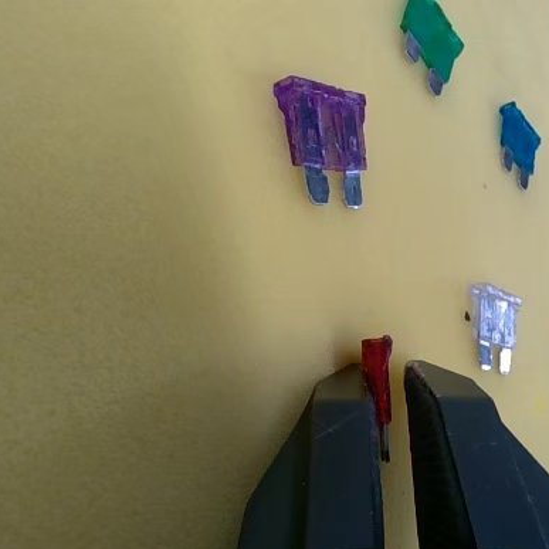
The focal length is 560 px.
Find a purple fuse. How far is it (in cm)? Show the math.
Pixel: (325, 128)
Edge pixels: (319, 82), (319, 203)
Span in the image = 203 − 82 = 121 px
Actual span ≈ 2.0 cm
Distance from the camera = focal length × actual span / span in the image = 560 × 2.0 / 121 = 9.3 cm
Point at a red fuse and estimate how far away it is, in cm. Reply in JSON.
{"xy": [375, 375], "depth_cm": 9.4}
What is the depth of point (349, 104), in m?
0.10
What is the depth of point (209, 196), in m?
0.08
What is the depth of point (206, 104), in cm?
8.1
